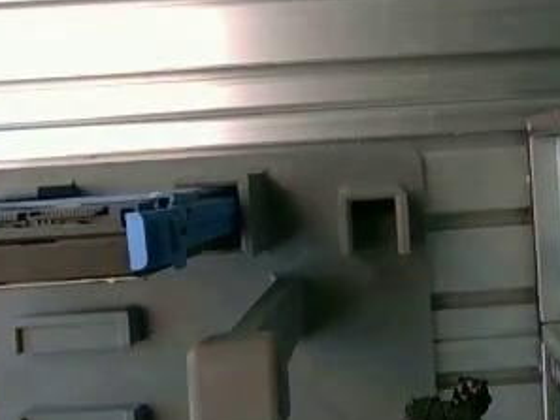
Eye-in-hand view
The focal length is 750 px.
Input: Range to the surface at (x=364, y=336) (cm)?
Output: Close to 37.2 centimetres.
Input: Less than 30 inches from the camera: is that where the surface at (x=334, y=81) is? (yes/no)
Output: Yes.
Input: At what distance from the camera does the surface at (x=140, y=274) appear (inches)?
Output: The camera is 9.0 inches from the surface at (x=140, y=274).
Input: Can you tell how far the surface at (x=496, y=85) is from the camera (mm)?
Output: Roughly 361 millimetres from the viewpoint.
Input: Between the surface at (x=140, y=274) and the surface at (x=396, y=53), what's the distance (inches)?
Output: Just about 7.7 inches.
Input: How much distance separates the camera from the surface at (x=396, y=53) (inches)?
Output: 14.4 inches.
